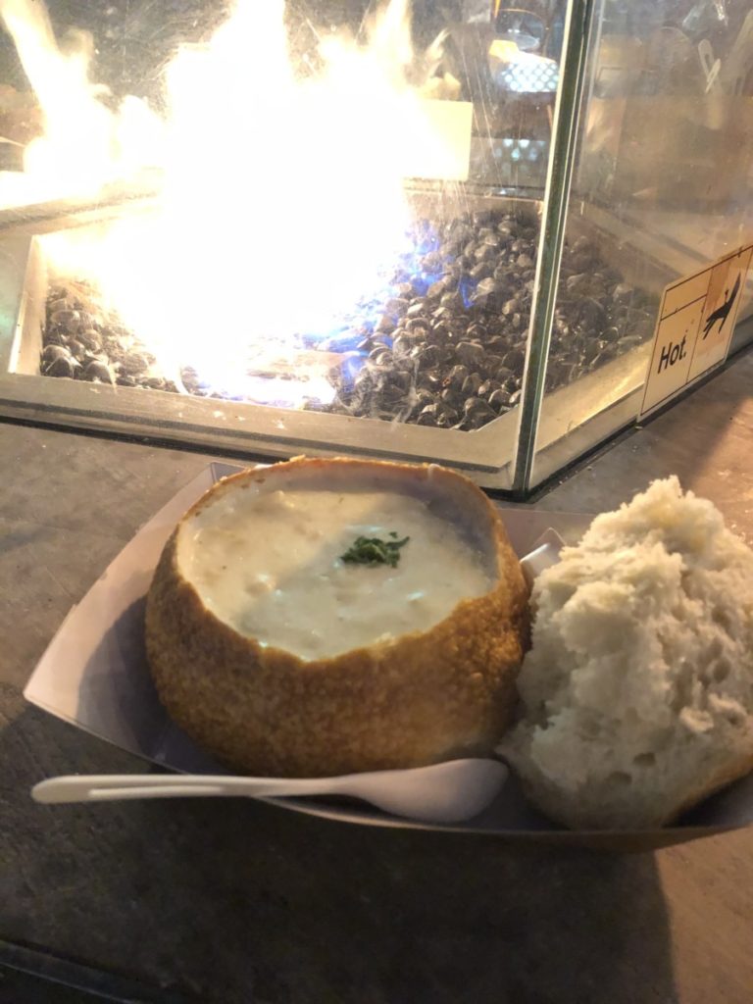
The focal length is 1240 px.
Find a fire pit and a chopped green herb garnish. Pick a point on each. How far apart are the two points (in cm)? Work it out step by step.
Fire pit: pixel (390, 333), depth ≈ 82.0 cm
Chopped green herb garnish: pixel (375, 551), depth ≈ 45.4 cm
Difference in the image plane ≈ 13.0 cm
Depth difference = 82.0 - 45.4 = 36.6 cm
Total distance = sqrt(difference in the image plane^2 + depth difference^2) = sqrt(13.0^2 + 36.6^2) = 38.8 cm
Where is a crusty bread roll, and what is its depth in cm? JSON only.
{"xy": [339, 619], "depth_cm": 42.8}
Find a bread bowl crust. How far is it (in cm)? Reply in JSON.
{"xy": [344, 686], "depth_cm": 40.3}
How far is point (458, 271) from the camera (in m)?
0.911
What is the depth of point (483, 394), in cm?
72.9
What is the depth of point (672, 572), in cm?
40.8
